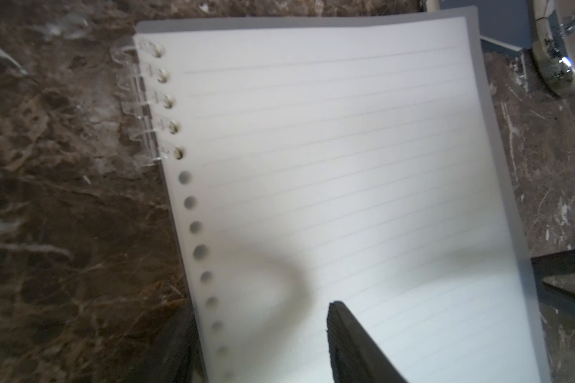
Give me the fingertip distance to the small notebook seen at column 319, row 132. Roughly is fine. Answer in a sentence.
The small notebook seen at column 319, row 132 is located 79 millimetres from the end effector's fingertips.
